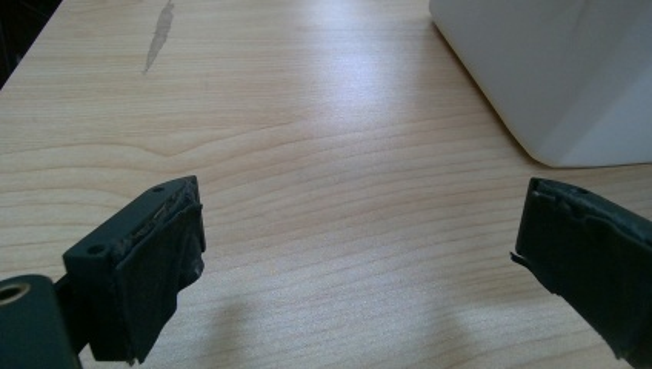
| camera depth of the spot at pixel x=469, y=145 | 6.4 inches |
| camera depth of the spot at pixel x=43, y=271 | 4.4 inches |
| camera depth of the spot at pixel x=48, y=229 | 4.8 inches |
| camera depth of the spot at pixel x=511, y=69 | 6.1 inches |
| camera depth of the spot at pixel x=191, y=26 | 8.7 inches |
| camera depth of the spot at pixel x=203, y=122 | 6.4 inches |
